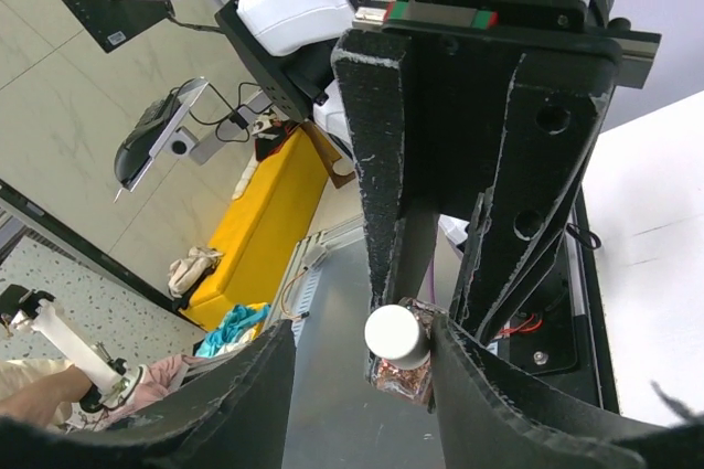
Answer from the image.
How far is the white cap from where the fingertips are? 1.8 cm
